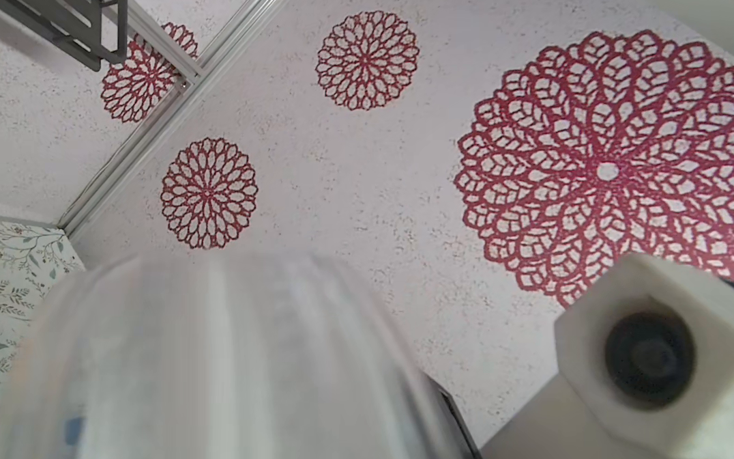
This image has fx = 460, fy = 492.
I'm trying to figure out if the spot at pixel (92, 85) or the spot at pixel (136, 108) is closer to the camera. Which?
The spot at pixel (92, 85).

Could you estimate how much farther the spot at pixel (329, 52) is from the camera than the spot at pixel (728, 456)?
Approx. 71.2 cm.

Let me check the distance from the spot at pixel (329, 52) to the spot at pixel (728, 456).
Approx. 79.5 cm.

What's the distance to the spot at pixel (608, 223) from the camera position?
Approx. 74.2 cm.

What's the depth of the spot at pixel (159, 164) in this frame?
Approx. 85.2 cm.

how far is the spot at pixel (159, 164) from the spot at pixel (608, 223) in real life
Approx. 73.3 cm.

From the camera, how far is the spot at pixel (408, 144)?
Approx. 79.2 cm.

